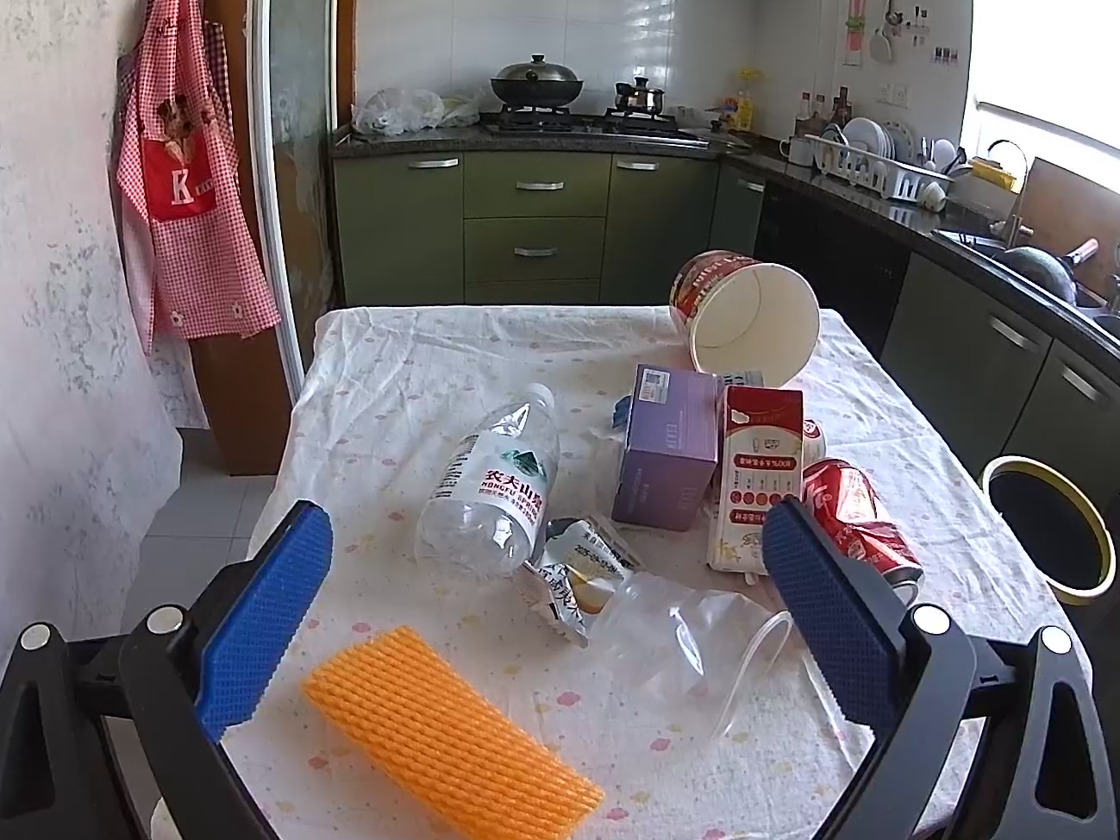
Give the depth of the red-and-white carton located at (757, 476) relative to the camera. About 29.8 cm.
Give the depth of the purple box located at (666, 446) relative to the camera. About 29.7 cm.
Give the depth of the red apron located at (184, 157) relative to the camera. About 79.3 cm.
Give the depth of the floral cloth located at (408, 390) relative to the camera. About 46.7 cm.
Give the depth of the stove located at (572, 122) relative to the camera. About 171.0 cm.
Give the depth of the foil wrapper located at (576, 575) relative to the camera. About 27.0 cm.
